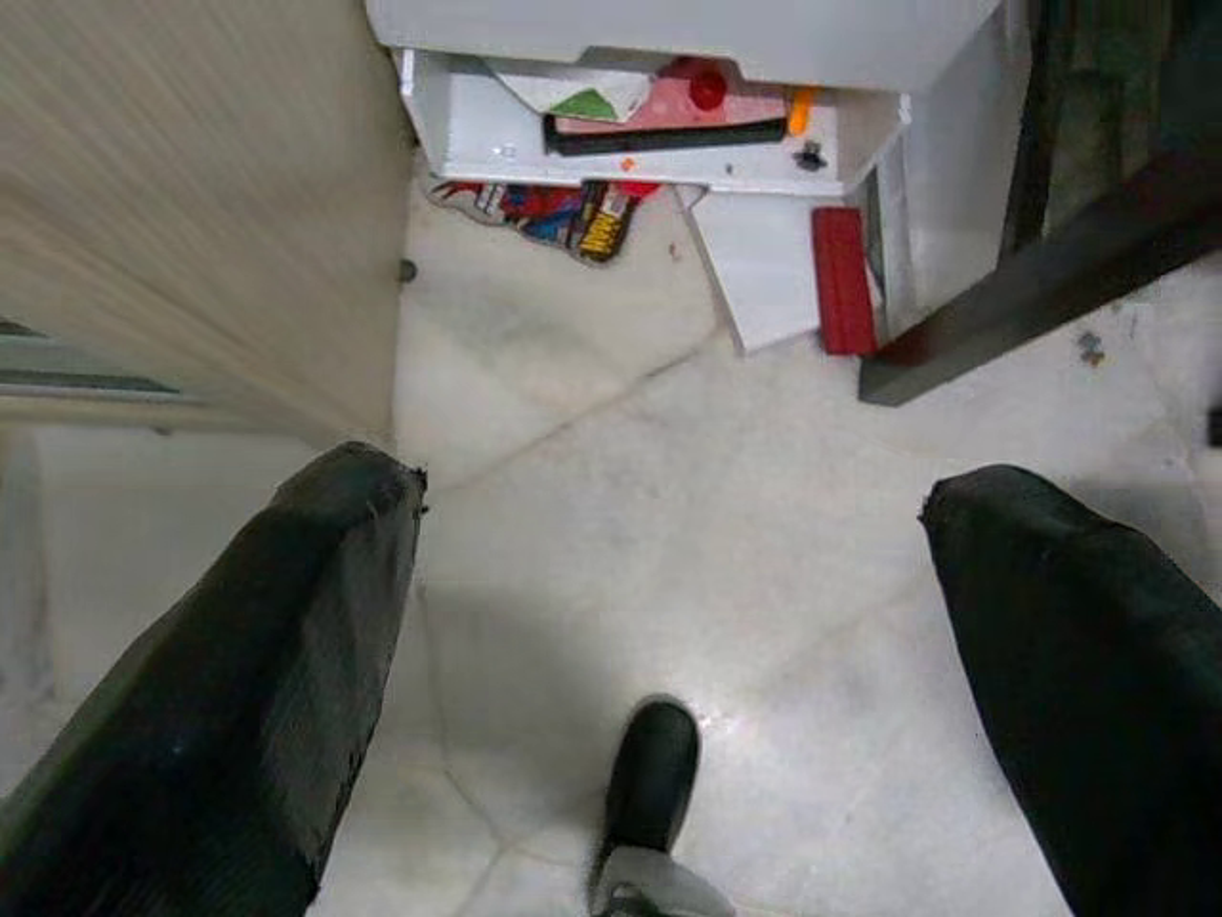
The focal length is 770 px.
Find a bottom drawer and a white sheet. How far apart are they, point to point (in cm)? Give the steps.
Bottom drawer: pixel (573, 169), depth ≈ 65.9 cm
White sheet: pixel (762, 266), depth ≈ 69.3 cm
Offset across the image ≈ 18.5 cm
Depth offset = 69.3 − 65.9 = 3.4 cm
Total distance = √(offset across the image² + depth offset²) = √(18.5² + 3.4²) = 18.8 cm
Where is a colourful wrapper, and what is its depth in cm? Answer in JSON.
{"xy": [564, 213], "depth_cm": 69.6}
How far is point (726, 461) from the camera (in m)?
0.694
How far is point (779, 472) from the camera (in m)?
0.697
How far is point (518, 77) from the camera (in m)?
0.630
